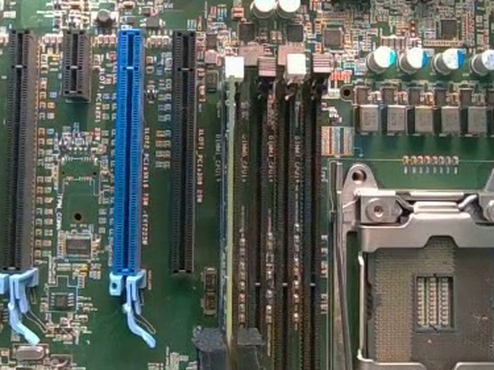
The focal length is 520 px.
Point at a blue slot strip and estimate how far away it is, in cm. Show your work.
Location: (131, 152)
Endpoints: (121, 29), (133, 333)
Span in pixels = √((133 - 121)² + (333 - 29)²) = 304 px
Physical span ≈ 11.0 cm
Depth = focal length · physical span / span in pixels = 520 · 11.0 / 304 = 18.8 cm
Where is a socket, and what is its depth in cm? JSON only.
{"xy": [439, 291], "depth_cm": 19.4}
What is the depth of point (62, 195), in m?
0.198
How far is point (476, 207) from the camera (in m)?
0.195
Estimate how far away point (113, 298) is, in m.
0.195
